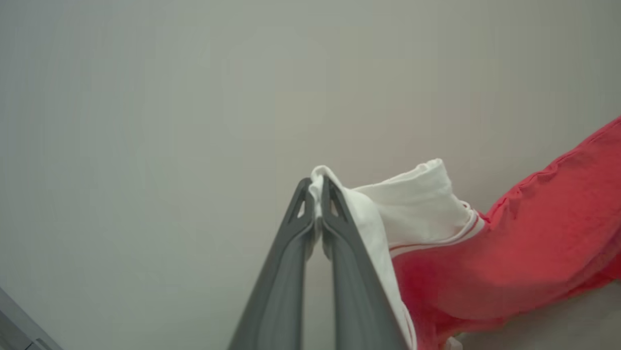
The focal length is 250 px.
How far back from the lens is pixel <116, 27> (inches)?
10.4 in
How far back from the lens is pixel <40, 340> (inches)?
16.0 in
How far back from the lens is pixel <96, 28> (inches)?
10.3 in
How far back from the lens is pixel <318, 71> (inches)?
12.6 in
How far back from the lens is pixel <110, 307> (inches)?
16.4 in
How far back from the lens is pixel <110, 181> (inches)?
12.6 in
